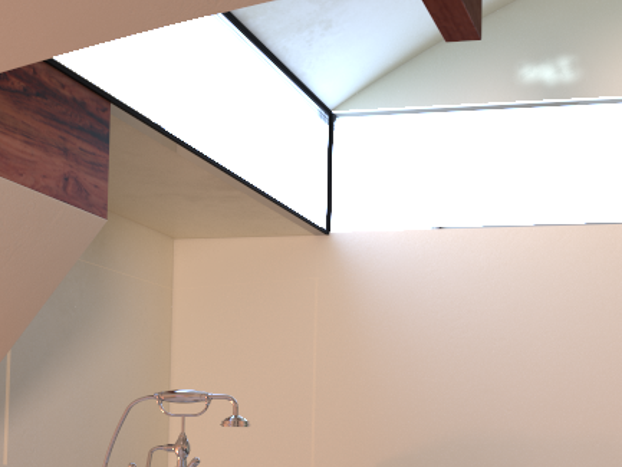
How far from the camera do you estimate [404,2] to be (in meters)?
5.70

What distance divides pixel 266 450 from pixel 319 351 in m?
0.55

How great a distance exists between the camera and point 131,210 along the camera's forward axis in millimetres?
5703

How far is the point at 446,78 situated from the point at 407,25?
0.42 meters

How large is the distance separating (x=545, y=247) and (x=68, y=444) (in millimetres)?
2342

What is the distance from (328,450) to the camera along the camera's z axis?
603 centimetres

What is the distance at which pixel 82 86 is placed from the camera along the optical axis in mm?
3773

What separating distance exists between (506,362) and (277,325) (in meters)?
1.13

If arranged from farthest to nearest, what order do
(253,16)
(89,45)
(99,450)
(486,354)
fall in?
(486,354)
(99,450)
(253,16)
(89,45)

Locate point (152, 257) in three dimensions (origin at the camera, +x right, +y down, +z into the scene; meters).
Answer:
(-0.76, 0.12, 6.18)

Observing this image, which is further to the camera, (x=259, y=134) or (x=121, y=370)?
(x=121, y=370)

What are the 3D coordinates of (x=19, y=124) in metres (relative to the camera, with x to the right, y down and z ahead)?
(-0.76, -0.28, 3.40)

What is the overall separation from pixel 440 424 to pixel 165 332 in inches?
56.5

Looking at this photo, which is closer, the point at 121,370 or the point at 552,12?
the point at 121,370

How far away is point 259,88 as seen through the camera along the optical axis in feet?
17.9

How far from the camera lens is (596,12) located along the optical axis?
6.10 m

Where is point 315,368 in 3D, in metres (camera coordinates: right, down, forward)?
(0.02, 0.65, 6.12)

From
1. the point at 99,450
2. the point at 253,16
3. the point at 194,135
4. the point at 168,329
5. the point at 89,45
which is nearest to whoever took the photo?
the point at 89,45

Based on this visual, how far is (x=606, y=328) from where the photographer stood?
5.77 m

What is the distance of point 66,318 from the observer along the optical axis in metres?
5.30

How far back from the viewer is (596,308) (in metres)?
5.79

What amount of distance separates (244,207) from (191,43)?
3.37 ft

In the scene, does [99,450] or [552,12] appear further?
[552,12]
